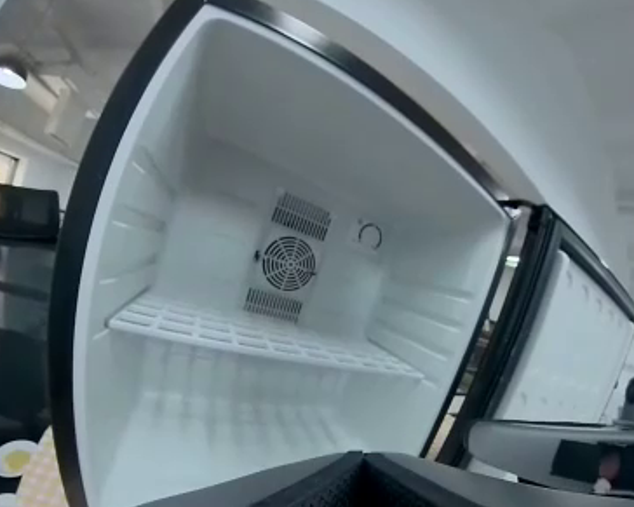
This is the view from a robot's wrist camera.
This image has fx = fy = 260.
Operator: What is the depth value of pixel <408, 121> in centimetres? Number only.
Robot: 22.5
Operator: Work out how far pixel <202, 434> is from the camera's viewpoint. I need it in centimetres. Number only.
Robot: 28.9
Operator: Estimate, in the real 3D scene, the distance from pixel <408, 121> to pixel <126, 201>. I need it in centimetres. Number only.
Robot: 22.8
